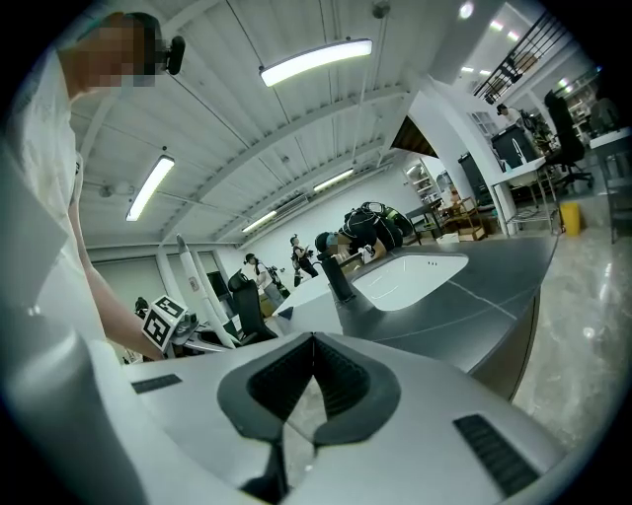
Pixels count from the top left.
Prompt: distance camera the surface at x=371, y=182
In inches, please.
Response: 150.6 in

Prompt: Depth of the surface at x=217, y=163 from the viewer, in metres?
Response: 1.811 m

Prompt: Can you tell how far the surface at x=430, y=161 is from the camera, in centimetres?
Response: 338.3 cm

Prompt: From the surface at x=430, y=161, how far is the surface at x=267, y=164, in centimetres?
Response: 457.4 cm

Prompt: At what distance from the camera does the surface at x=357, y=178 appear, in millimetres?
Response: 3825 mm

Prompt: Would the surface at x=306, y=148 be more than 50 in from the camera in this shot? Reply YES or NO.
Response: YES

